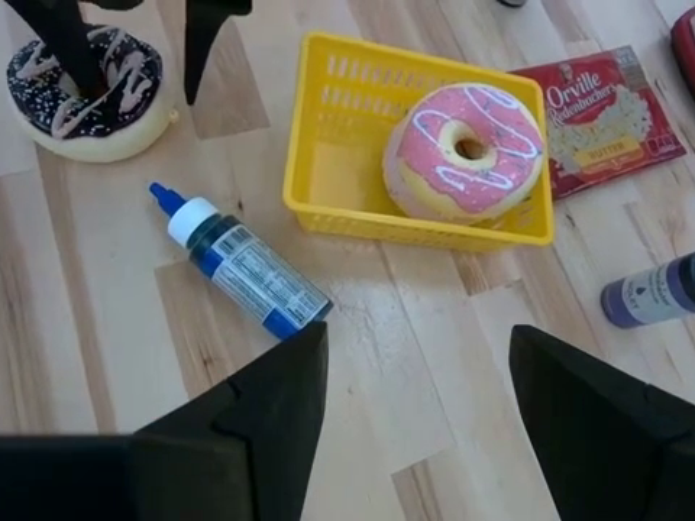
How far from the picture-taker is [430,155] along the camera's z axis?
0.833 feet

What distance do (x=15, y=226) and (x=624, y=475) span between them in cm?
30.3

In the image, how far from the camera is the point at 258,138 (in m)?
0.309

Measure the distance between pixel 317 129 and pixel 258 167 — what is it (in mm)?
48

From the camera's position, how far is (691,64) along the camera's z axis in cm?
38.8

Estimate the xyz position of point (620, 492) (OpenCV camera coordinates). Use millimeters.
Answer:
(39, 33, 64)

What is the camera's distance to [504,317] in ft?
1.000

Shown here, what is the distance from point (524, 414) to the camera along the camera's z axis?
0.312ft

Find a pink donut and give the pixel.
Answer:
[464,145]

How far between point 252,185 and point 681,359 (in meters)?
0.323

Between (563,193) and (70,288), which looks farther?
(563,193)

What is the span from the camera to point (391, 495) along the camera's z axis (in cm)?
26.0

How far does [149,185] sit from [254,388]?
22.6 centimetres

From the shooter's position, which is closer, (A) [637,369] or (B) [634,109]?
(A) [637,369]

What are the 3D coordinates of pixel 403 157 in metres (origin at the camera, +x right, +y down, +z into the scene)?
(0.032, -0.058, 0.262)

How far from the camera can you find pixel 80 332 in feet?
0.840

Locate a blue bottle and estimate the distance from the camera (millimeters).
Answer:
[245,268], 247 millimeters

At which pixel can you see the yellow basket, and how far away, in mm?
(346, 152), 317 mm

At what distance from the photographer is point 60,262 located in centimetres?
26.5
